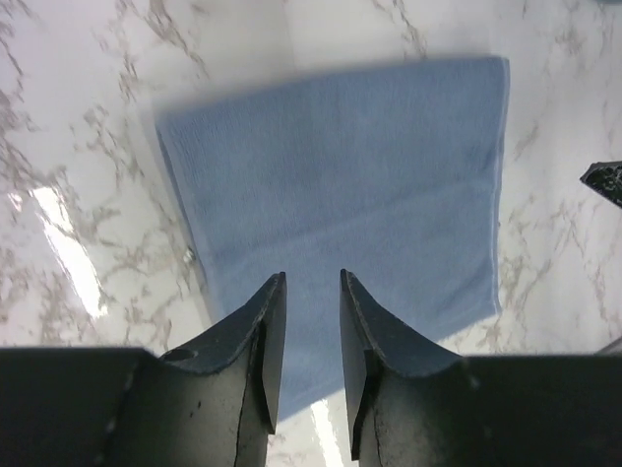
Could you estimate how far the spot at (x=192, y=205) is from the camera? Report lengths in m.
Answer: 0.236 metres, roughly.
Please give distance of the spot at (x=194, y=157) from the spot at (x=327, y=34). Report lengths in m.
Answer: approx 0.115 metres
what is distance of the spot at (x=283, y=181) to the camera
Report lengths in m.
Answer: Maybe 0.256 metres.
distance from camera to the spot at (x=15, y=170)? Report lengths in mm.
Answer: Maybe 198 millimetres.
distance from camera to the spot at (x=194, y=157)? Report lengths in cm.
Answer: 22.8 centimetres from the camera.
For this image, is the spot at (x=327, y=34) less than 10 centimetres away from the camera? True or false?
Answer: false
